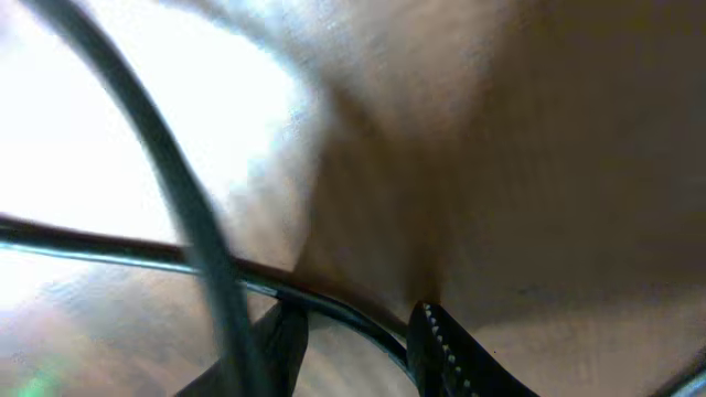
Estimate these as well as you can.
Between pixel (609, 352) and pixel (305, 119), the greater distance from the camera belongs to pixel (609, 352).
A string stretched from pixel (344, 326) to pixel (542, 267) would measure 52 mm.
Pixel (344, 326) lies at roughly 97 mm from the camera.
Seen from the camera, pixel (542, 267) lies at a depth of 85 mm.
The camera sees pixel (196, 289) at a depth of 91 mm.
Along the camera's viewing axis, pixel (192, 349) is 103 mm out.
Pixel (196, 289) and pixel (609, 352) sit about 115 mm from each other.
